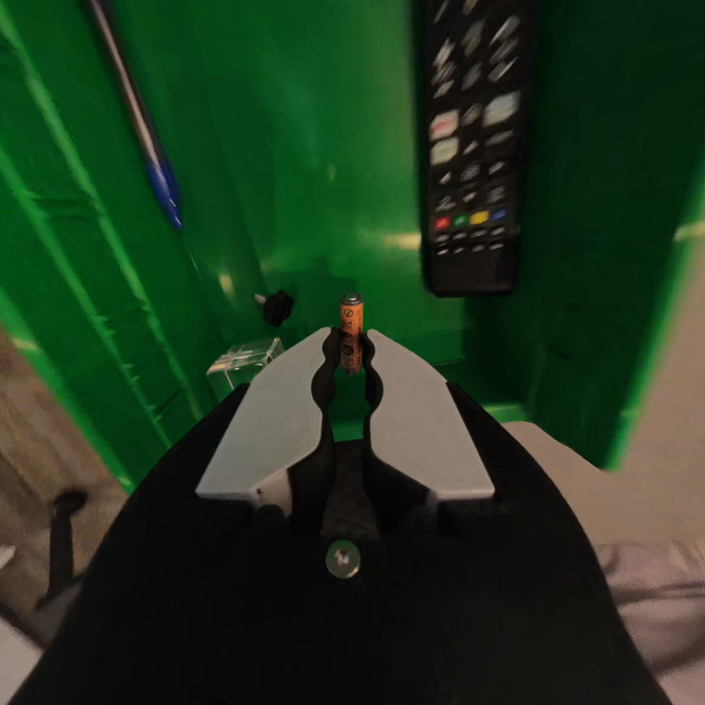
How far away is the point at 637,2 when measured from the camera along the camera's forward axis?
0.269 ft

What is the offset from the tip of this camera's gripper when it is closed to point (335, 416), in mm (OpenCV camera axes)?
(-10, 49, 44)

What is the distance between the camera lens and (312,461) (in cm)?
7.0

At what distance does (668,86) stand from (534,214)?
0.059 metres

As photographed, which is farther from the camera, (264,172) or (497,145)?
(264,172)

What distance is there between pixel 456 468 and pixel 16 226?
0.523 feet

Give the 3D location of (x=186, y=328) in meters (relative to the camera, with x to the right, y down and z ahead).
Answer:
(-0.098, -0.014, 0.174)

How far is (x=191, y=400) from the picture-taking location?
6.85 inches

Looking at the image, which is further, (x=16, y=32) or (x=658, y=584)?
(x=658, y=584)

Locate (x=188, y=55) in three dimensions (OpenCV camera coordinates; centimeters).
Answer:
(-7.9, -14.2, 14.2)

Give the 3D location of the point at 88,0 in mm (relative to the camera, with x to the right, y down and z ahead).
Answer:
(-112, -149, 125)

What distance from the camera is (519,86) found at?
0.400 feet

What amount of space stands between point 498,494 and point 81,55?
0.733 ft

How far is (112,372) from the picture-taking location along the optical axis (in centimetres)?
13.0

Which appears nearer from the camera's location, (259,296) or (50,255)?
(50,255)

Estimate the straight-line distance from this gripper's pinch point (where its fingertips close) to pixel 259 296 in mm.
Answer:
78

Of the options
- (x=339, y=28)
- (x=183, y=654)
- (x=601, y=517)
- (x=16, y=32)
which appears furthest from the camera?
(x=601, y=517)

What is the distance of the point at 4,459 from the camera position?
4.163 ft

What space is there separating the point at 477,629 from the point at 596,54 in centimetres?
15.9

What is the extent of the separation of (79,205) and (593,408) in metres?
0.229

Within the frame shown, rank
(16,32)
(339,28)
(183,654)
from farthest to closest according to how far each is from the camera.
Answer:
(339,28)
(16,32)
(183,654)

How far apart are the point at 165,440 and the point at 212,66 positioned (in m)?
0.186

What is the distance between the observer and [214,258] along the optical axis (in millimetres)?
184

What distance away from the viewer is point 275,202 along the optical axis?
0.170m

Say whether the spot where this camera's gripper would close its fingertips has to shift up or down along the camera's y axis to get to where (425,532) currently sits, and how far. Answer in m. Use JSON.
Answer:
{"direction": "down", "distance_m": 0.044}

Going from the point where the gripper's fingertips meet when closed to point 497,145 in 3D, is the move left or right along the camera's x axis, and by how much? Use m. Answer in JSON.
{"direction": "right", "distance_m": 0.066}

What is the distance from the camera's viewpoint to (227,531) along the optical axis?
56 millimetres
